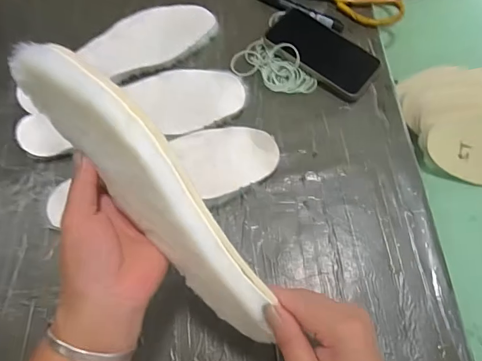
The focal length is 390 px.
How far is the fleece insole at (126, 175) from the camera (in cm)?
28.2
